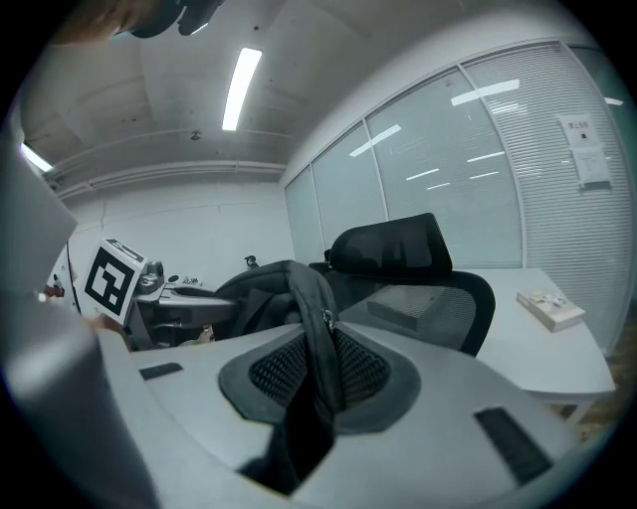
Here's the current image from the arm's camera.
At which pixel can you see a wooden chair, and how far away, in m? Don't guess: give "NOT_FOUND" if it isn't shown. NOT_FOUND
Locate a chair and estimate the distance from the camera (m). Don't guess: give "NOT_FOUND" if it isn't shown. 389,249, 0.39 m
